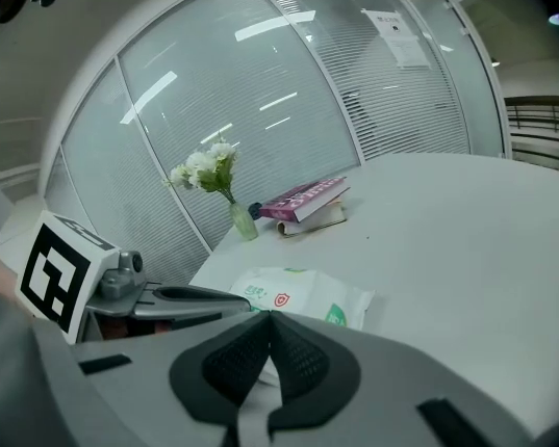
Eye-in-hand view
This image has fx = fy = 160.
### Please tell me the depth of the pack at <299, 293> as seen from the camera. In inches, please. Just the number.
5.6

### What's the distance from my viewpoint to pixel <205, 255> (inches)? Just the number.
40.9

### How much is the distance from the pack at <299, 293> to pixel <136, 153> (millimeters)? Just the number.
1290

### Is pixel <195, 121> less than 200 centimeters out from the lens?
yes

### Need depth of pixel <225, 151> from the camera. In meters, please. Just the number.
0.345

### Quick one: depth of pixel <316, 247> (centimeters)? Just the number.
29.0

